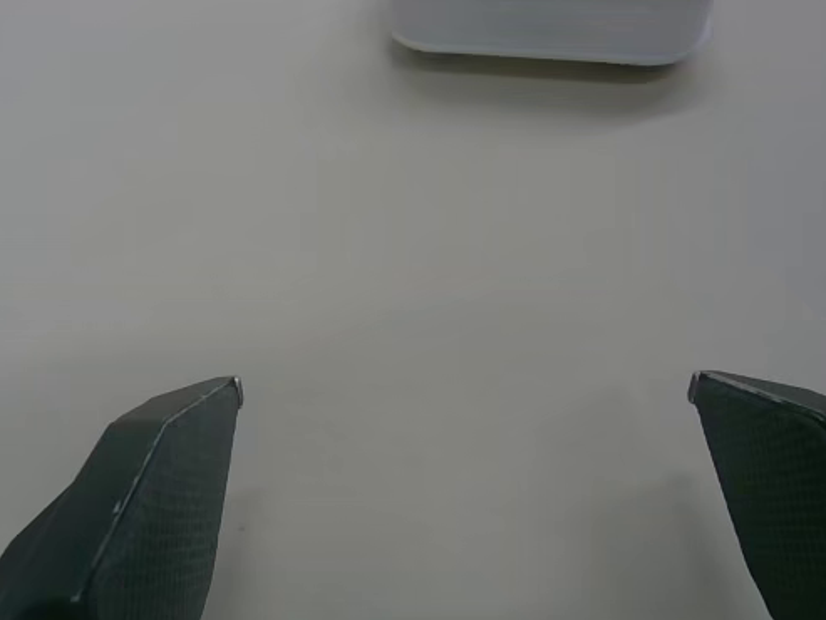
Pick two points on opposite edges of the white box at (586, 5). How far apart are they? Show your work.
True size ≈ 7.5 cm
Endpoints: (389, 5), (712, 5)
Size in the image = 712 - 389 = 323 px
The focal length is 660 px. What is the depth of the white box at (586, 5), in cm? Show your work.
Depth = focal length × true size / size in the image = 660 × 7.5 / 323 = 15.3 cm
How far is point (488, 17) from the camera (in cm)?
15.6
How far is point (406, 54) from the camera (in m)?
0.179
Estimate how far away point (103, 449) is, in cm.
7.0
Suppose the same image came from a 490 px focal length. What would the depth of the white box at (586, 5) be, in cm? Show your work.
Depth = focal length × true size / size in the image = 490 × 7.5 / 323 = 11.4 cm
